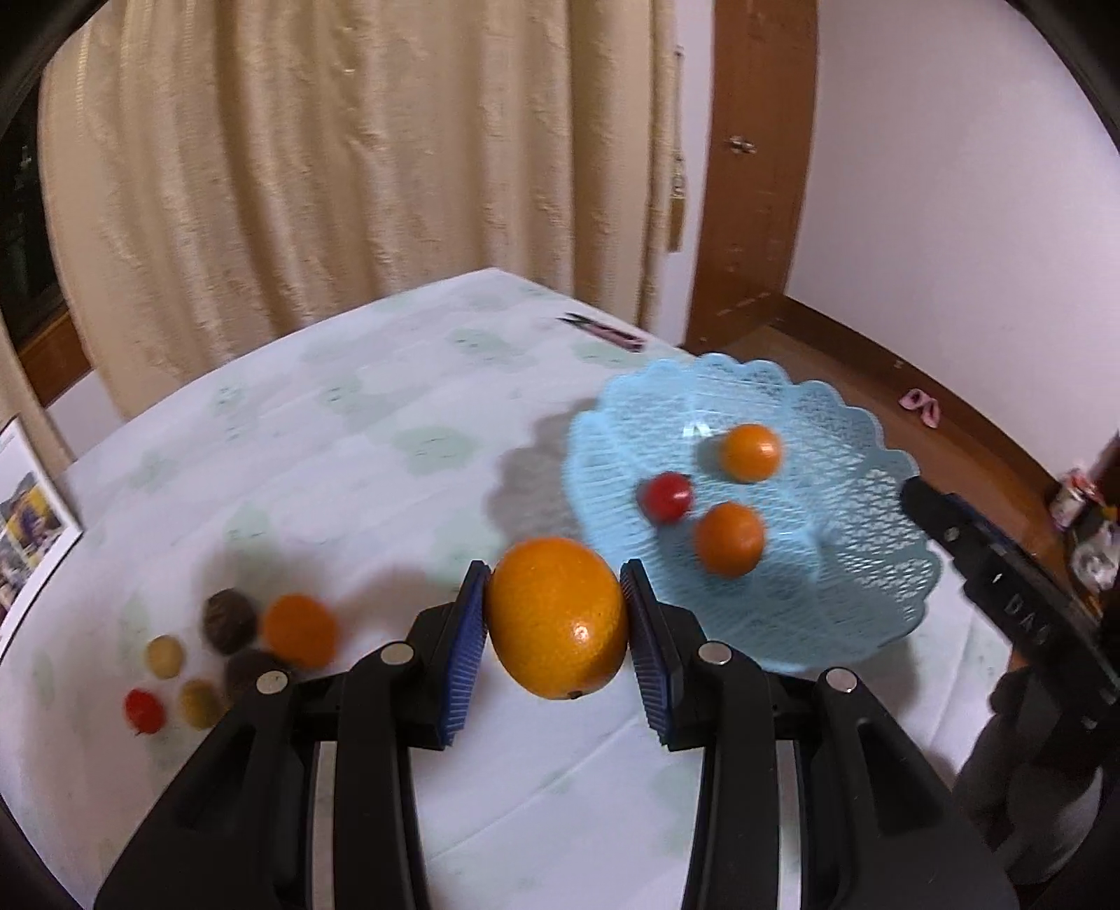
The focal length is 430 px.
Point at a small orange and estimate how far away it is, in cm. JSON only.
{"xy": [751, 452], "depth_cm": 24.4}
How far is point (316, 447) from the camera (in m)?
0.294
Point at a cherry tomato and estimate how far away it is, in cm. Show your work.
Location: (667, 496)
Edges: (642, 511), (692, 486)
Size in pixels = sqrt((692 - 642)**2 + (511 - 486)**2) = 56 px
True size ~ 3.1 cm
Distance = focal length * true size / size in pixels = 430 * 3.1 / 56 = 23.8 cm
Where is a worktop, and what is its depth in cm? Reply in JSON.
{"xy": [351, 449], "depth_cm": 29.2}
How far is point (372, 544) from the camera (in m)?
0.234
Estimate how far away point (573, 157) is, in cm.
73.3
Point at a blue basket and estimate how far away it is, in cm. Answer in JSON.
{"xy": [869, 505], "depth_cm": 21.7}
